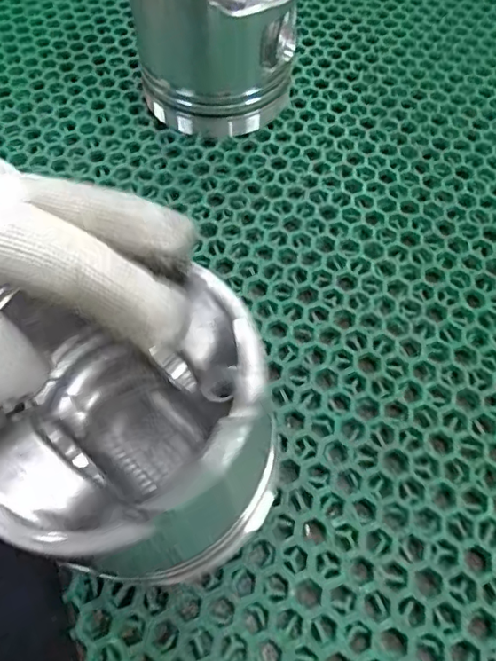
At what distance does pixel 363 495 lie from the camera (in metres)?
0.227

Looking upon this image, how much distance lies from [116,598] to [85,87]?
28.1cm

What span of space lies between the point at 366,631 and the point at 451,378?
106mm

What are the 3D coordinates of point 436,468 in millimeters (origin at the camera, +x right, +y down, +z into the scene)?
(75, 54, 234)

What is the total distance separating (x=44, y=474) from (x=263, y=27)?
225 mm

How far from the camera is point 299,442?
9.37 inches

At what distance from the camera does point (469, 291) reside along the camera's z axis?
10.69 inches

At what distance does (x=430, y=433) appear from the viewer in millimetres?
240

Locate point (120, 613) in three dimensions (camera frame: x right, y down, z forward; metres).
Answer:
(-0.046, 0.099, 0.207)

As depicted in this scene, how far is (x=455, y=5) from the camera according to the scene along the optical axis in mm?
453

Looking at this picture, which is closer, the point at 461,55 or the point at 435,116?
the point at 435,116

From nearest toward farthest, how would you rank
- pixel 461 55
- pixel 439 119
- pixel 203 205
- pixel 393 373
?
pixel 393 373
pixel 203 205
pixel 439 119
pixel 461 55

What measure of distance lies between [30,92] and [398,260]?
0.790 ft

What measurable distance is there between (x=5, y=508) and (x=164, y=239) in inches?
3.20

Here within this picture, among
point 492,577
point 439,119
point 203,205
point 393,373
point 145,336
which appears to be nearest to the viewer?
point 145,336

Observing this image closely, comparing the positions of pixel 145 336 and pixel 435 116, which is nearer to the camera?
pixel 145 336

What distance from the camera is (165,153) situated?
0.306 m

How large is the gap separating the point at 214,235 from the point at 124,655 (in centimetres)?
18.1

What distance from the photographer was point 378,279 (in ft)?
0.893

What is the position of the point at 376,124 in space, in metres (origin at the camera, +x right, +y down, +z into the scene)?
(0.076, -0.123, 0.320)

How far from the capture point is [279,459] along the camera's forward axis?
23.3cm

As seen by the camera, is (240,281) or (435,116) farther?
(435,116)

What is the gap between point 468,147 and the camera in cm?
31.5
